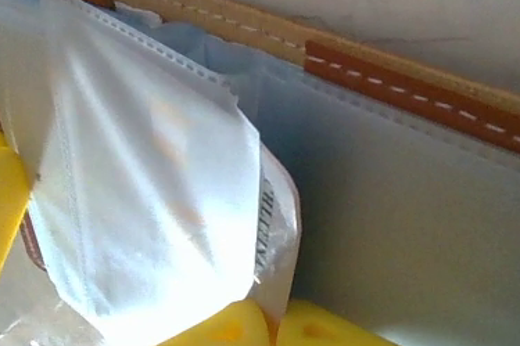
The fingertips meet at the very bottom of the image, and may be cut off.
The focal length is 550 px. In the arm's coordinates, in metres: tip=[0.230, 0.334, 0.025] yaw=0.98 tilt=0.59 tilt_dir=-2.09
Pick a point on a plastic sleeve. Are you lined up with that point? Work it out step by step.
Plastic sleeve: pixel (146, 168)
Where the gripper would land: (306, 292)
Gap right in the picture: about -0.033 m
Gap up in the picture: about 0.019 m
Picture right, in the arm's axes = (cos(yaw), sin(yaw)) = (cos(0.98), sin(0.98)) = (0.557, 0.830)
Picture up, in the arm's axes = (-sin(yaw), cos(yaw)) = (-0.830, 0.557)
Move = gap right * picture right + gap up * picture up = -0.033 * (0.557, 0.830) + 0.019 * (-0.830, 0.557) = (-0.034, -0.017) m
New position = tip + move = (0.230, 0.334) + (-0.034, -0.017) = (0.196, 0.317) m
Distance to move = sqrt((-0.034)^2 + (-0.017)^2) = 0.038 m
Lined up (within 0.02 m)? 0.038 >= 0.02, so no
